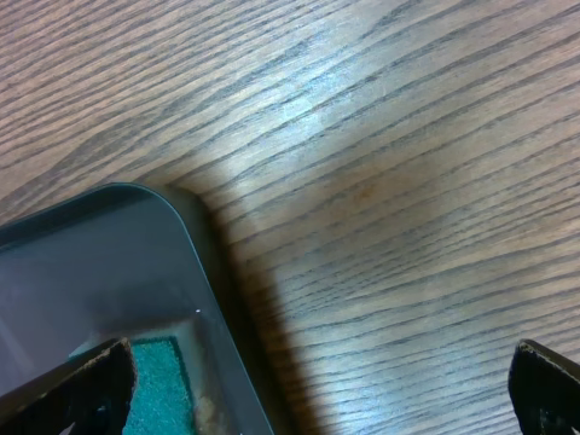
| sensor-to-point <161, 94> distance (m) | 0.186 |
| point <398, 283> camera distance (m) | 0.188 |
| point <300, 58> depth (from camera) (m) | 0.173 |
| distance between point <375, 175> and point <398, 283> (m) | 0.054 |
| viewer distance to point <424, 389> (m) | 0.199 |
